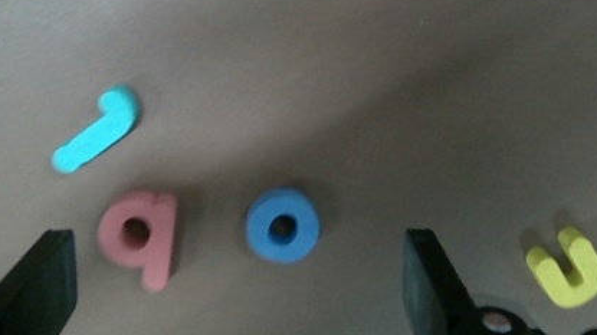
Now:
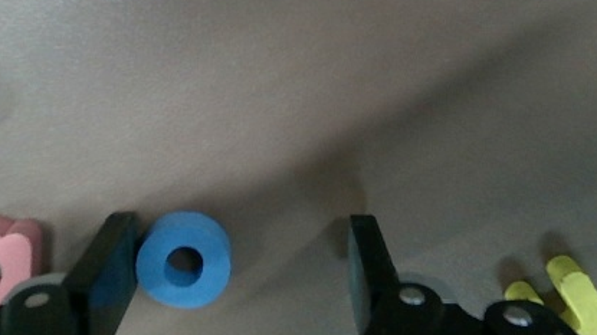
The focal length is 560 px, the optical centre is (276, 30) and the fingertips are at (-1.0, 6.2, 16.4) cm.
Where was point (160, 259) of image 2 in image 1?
[265, 225]
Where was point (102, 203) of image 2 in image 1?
[225, 180]
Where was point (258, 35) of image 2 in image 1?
[346, 55]
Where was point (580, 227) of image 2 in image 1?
[584, 206]
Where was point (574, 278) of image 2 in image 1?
[579, 243]
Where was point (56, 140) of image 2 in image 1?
[193, 132]
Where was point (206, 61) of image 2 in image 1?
[308, 73]
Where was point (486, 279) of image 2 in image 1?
[512, 246]
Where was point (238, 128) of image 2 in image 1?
[327, 125]
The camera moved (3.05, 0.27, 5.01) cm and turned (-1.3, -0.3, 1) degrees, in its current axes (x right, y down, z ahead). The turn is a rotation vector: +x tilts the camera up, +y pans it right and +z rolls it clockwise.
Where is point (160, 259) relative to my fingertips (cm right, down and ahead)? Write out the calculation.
In image 1: (265, 225)
Lens distortion: small
With the camera's turn undone = (265, 225) rotated by (1.3, 0.3, -1) degrees = (271, 211)
Shift in x = 271 − 160 = 111 px
Pixels from centre = 271 − 276 = -5 px
Depth = (focal length × move right − pixels from centre × move ahead) / shift = (560 × 3.05 − (-5) × 5.01) / 111 = (1708 − (-25.05)) / 111 = 1733.05 / 111 = 15.6 cm
Right of the camera = (x − centre x) × depth / focal length = (160 − 276) × 15.6 / 560 = -3.2 cm
Down from the camera = (y − centre y) × depth / focal length = (259 − 30) × 15.6 / 560 = 6.4 cm
From the fingertips = (right, down, depth) − fingertips = (-3.2, 6.4, 15.6) − (-1.0, 6.2, 16.4) = (-2.2, 0.2, -0.8) cm
If I closed now, would that point be between the fingertips? maybe
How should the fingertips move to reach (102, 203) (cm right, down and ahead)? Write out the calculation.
In image 1: (225, 180)
Lens distortion: small
With the camera's turn undone = (225, 180) rotated by (1.3, 0.3, -1) degrees = (231, 167)
Shift in x = 231 − 102 = 129 px
Pixels from centre = 231 − 276 = -45 px
Depth = (focal length × move right − pixels from centre × move ahead) / shift = (560 × 3.05 − (-45) × 5.01) / 129 = (1708 − (-225.45)) / 129 = 1933.45 / 129 = 15.0 cm
Right of the camera = (x − centre x) × depth / focal length = (102 − 276) × 15.0 / 560 = -4.7 cm
Down from the camera = (y − centre y) × depth / focal length = (203 − 30) × 15.0 / 560 = 4.6 cm
From the fingertips = (right, down, depth) − fingertips = (-4.7, 4.6, 15.0) − (-1.0, 6.2, 16.4) = (-3.7, -1.6, -1.4) cm
If I closed now, would that point be between the fingertips? maybe
